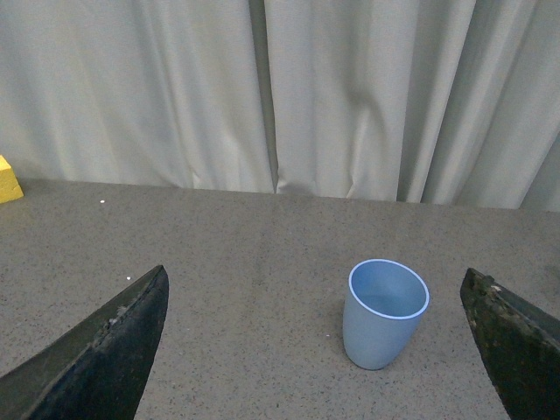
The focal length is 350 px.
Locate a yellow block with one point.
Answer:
[8,180]

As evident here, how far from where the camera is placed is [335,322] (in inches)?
16.98

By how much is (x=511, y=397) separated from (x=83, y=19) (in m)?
0.63

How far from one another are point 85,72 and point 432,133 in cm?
58.5

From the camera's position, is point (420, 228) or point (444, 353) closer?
point (444, 353)

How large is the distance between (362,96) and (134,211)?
437mm

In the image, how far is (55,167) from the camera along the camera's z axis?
0.67 metres

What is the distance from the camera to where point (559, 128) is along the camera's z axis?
0.60 meters

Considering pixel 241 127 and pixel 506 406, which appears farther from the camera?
pixel 241 127

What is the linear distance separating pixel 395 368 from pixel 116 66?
0.58 metres

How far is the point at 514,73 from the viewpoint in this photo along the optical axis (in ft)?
1.89

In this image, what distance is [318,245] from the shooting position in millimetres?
565

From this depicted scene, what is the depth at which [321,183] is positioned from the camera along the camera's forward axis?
0.67m

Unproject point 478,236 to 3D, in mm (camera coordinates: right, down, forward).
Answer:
(351, 38, 614)

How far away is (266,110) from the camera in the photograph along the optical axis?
0.59 m

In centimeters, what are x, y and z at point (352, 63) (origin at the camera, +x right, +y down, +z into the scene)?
(11.5, -24.1, 55.2)

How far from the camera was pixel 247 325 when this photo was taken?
42.4 cm

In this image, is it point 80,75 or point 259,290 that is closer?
point 259,290
